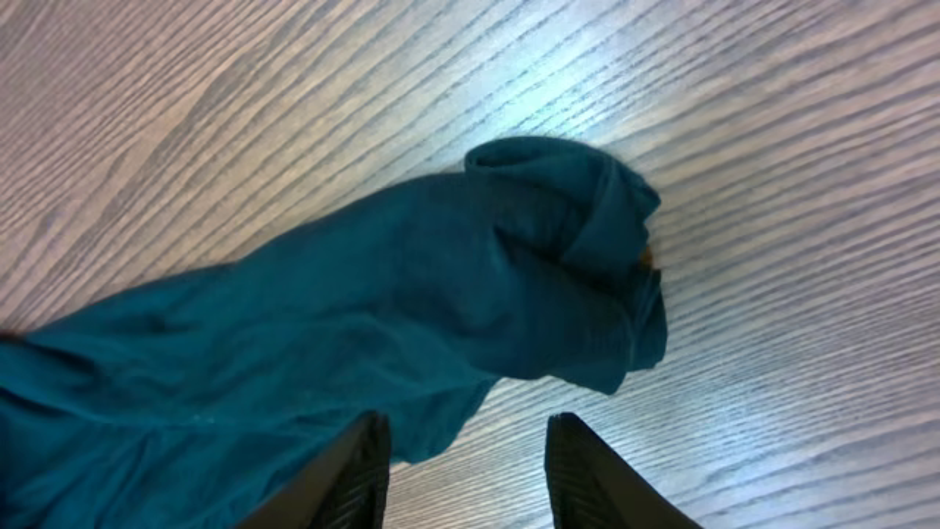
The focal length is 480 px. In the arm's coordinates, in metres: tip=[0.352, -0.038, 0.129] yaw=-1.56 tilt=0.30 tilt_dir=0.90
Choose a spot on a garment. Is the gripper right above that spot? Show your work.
Garment: pixel (472, 279)
Spot straight below the gripper: (530, 278)
Gap right in the picture ≈ -0.027 m
Gap up in the picture ≈ -0.004 m
Picture right, in the arm's axes = (cos(yaw), sin(yaw)) = (cos(-1.56), sin(-1.56)) = (0.011, -1.000)
Picture up, in the arm's axes = (-sin(yaw), cos(yaw)) = (1.000, 0.011)
Move = gap right * picture right + gap up * picture up = -0.027 * (0.011, -1.000) + (-0.004) * (1.000, 0.011) = (-0.004, 0.027) m
Target = tip + move = (0.352, -0.038) + (-0.004, 0.027) = (0.348, -0.011) m
Distance to move = sqrt((-0.004)^2 + 0.027^2) = 0.027 m
Lined up (within 0.02 m)? 0.027 >= 0.02, so no
